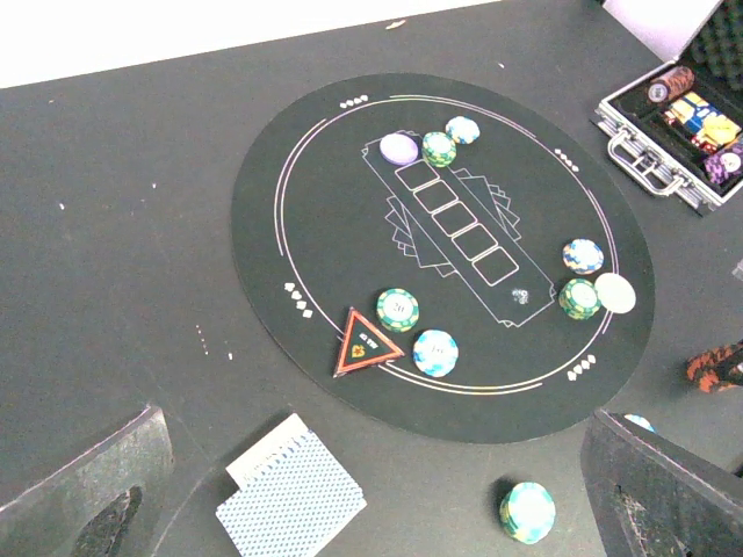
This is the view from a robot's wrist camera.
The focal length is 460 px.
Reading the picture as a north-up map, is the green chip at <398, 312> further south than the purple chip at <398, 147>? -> Yes
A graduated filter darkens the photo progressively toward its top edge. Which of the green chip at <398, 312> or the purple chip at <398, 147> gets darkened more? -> The purple chip
